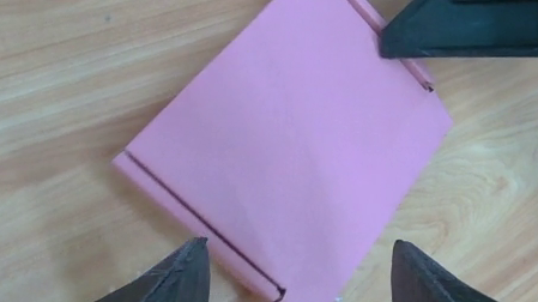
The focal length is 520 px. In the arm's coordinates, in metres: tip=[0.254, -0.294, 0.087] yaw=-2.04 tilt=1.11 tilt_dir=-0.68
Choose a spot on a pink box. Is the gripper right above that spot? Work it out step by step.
Pink box: pixel (282, 155)
Going straight down, the gripper lands at: (246, 256)
Error right in the picture ≈ 0.013 m
Error up in the picture ≈ 0.040 m
Picture right, in the arm's axes = (cos(yaw), sin(yaw)) = (cos(-2.04), sin(-2.04)) = (-0.452, -0.892)
Picture up, in the arm's axes = (-sin(yaw), cos(yaw)) = (0.892, -0.452)
Move = error right × picture right + error up × picture up = 0.013 × (-0.452, -0.892) + 0.040 × (0.892, -0.452) = (0.030, -0.030) m
New position = tip + move = (0.254, -0.294) + (0.030, -0.030) = (0.284, -0.324) m
Length of the move = √(0.030² + (-0.030)²) = 0.042 m
Lined up (within 0.02 m)? 0.042 ≥ 0.02, so no
